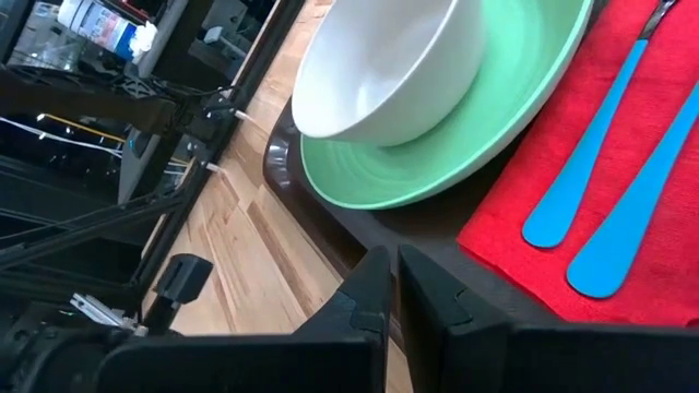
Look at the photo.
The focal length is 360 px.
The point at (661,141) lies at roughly 158 millimetres from the camera.
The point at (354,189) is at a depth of 284 millimetres.
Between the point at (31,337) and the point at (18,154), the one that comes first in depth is the point at (31,337).
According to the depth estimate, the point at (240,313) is 393 millimetres from the camera.
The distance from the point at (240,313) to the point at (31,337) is 206 millimetres.
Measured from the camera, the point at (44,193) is 2397 millimetres away.
